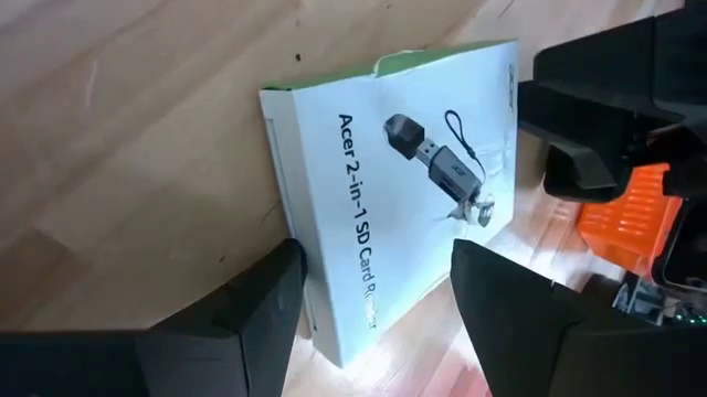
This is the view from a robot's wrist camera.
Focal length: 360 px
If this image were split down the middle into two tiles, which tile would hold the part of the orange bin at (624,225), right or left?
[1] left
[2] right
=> [2] right
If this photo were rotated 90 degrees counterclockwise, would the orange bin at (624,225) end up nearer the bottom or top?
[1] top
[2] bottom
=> [1] top
